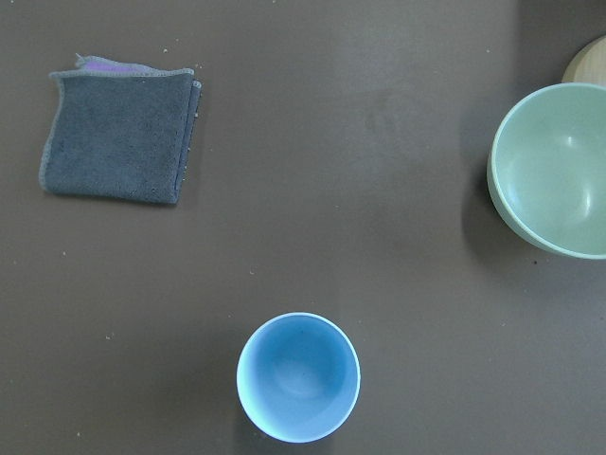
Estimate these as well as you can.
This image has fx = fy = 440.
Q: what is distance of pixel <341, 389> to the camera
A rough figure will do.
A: approx. 31 centimeters
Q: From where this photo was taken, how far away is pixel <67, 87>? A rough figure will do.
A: approx. 40 centimeters
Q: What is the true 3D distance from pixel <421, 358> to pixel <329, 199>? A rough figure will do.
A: approx. 15 centimeters
